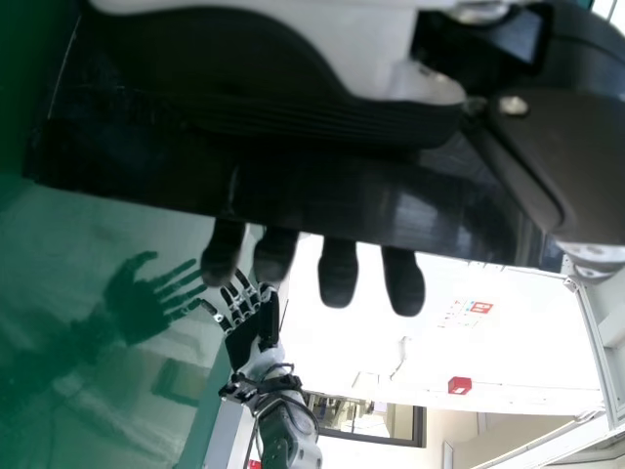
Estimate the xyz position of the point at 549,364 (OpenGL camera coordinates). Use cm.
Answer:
(94.0, -58.9, -135.5)

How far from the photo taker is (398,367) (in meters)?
1.43

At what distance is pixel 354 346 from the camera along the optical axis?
1.41 meters

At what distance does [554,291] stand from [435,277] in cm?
40.7

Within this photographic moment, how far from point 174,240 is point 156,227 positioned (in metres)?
0.05

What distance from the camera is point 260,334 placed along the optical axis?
0.46 m

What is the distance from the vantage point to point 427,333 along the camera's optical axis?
1319 mm

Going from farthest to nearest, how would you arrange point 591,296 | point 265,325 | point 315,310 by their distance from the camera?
point 315,310
point 591,296
point 265,325

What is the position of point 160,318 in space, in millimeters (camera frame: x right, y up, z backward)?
(-179, -105, -395)

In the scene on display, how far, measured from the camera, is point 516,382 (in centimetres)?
143.9

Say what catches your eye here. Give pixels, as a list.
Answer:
- door [333, 209]

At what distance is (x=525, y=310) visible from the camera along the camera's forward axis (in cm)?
116.6

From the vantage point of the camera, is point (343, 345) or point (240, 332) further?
point (343, 345)

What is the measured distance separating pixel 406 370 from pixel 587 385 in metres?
0.92

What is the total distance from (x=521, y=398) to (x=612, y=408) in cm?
91.1

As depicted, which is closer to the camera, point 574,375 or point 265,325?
point 265,325

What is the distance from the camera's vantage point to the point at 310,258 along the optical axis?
1.14 meters

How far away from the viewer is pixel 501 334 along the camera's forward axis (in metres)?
1.27
